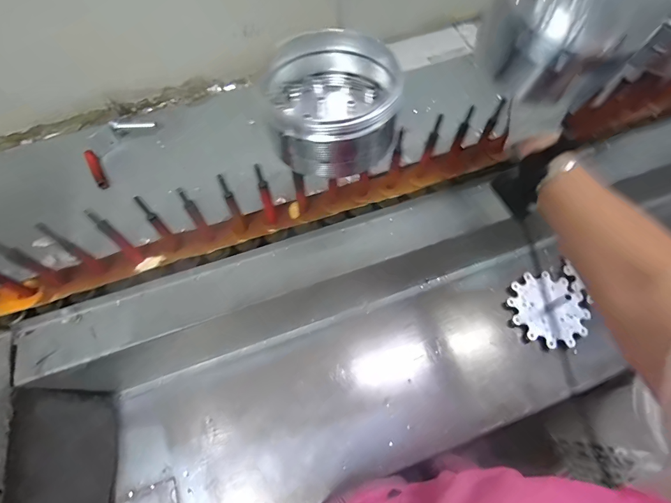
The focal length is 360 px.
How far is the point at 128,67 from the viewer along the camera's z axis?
78.0 cm

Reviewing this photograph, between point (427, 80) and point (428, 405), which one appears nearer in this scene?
point (428, 405)

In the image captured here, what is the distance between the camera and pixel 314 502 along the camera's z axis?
584 millimetres

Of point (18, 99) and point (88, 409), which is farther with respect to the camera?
point (18, 99)

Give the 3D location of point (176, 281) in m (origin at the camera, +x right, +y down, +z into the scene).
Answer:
(-0.245, 0.046, 0.549)

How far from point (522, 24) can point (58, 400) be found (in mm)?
782

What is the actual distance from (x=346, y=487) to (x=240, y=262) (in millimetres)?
410

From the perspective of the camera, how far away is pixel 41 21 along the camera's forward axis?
0.682 metres

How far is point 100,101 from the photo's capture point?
0.700m

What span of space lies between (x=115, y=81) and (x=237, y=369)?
670mm

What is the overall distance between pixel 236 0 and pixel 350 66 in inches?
19.29

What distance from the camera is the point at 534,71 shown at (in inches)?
15.34

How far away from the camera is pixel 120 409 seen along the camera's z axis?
0.624 m

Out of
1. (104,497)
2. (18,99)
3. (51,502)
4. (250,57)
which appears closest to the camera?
(51,502)

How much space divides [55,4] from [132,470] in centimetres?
86.9

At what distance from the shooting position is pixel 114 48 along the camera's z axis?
756 millimetres

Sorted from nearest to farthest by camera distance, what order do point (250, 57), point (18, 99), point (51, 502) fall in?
1. point (51, 502)
2. point (18, 99)
3. point (250, 57)

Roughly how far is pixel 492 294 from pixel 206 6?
2.866ft

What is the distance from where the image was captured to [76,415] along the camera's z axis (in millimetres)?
550

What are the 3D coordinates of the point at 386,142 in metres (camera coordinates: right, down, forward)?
(0.064, -0.138, 0.450)

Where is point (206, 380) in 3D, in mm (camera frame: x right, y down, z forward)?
(-238, 238, 659)

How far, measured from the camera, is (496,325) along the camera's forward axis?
2.317ft

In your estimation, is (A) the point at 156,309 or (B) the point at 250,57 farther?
(B) the point at 250,57
